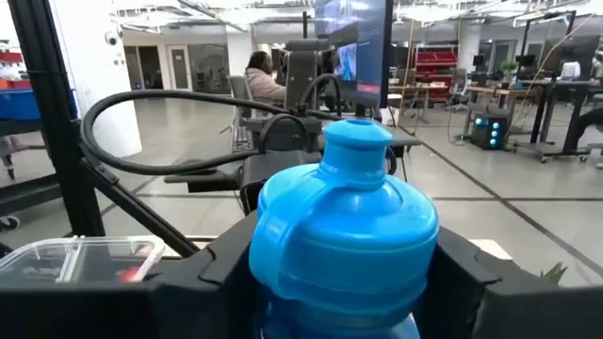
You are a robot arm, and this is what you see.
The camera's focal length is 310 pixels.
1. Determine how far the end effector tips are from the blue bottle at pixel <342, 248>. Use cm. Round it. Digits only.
4
